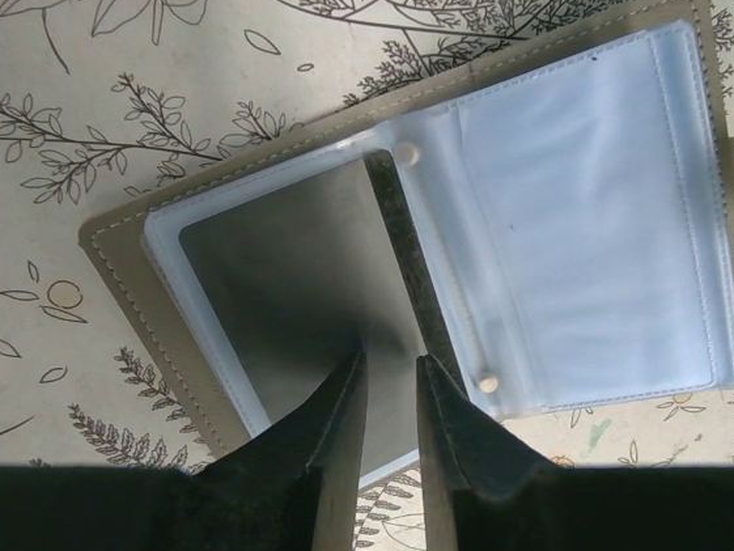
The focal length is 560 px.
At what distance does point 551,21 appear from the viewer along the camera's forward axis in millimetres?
149

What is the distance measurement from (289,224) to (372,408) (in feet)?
0.185

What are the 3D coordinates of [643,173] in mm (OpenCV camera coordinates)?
(71, -26, 140)

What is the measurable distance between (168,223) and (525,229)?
0.090m

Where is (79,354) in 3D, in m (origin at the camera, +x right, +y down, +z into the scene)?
(-0.072, 0.020, 0.144)

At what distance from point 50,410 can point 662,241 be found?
165 millimetres

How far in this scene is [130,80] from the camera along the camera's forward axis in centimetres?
13.1

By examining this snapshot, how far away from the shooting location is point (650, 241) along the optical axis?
14.6 centimetres

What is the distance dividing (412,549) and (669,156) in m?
0.143

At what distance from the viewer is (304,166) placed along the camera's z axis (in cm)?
13.5

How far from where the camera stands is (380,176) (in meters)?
0.142

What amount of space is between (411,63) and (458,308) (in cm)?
6.7

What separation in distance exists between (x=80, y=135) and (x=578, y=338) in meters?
0.139

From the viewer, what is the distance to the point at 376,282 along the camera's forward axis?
0.147 m

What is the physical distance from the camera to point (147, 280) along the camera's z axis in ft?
0.462

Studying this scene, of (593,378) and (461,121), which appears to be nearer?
(461,121)

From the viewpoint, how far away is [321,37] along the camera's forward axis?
0.451 ft

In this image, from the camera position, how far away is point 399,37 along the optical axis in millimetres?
141

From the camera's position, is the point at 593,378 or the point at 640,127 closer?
the point at 640,127

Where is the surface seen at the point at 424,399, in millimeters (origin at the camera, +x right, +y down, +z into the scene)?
(12, 26, 115)
